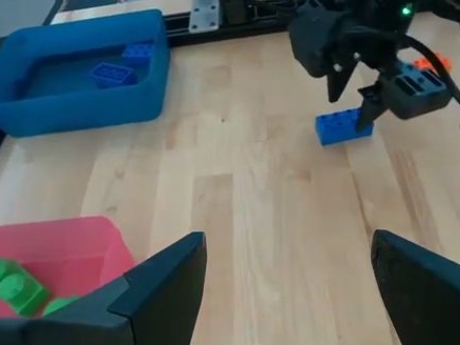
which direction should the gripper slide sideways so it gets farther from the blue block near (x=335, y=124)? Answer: left
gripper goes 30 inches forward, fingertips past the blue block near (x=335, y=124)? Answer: yes
